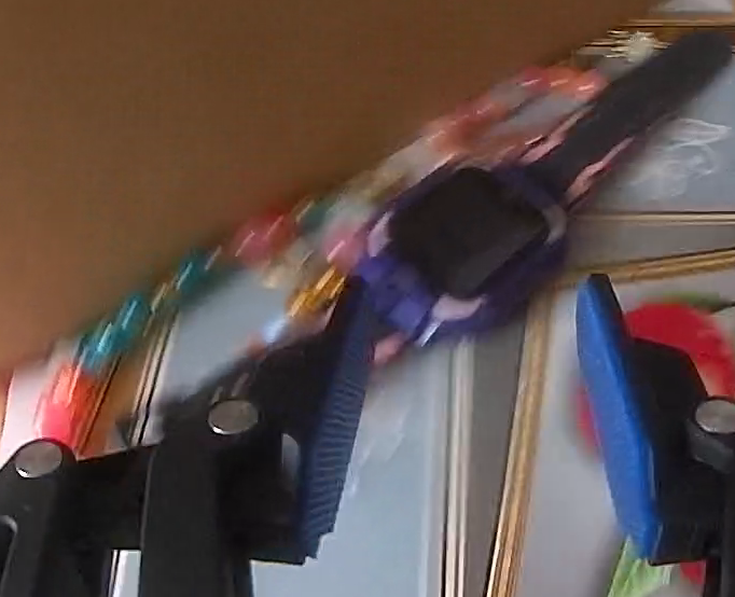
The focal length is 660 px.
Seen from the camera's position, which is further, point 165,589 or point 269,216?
point 269,216

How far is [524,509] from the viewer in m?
0.16

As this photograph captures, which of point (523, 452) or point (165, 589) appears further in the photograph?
point (523, 452)

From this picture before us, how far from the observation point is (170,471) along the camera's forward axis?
3.29 inches

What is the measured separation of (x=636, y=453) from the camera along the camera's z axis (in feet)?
0.28

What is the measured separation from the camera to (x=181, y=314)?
0.20m

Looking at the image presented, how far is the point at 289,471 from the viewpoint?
0.09m

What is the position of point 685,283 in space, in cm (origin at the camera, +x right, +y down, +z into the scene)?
(9.7, -0.1, 18.7)

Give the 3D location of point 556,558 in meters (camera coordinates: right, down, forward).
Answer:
(0.044, 0.067, 0.153)

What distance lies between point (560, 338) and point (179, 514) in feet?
0.43

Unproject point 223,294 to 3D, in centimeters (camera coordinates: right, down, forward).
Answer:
(-4.4, 0.0, 20.2)

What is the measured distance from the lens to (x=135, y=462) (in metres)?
0.09

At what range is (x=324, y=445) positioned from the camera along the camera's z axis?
0.316ft

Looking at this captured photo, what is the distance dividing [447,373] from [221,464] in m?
0.10

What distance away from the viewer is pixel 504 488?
0.538 feet

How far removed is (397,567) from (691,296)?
116 mm

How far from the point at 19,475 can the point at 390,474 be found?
10.3 centimetres

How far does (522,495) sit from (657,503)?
0.09 m

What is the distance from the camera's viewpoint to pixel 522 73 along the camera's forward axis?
21.8cm

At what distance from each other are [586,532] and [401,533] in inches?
1.81

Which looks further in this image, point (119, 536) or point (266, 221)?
point (266, 221)
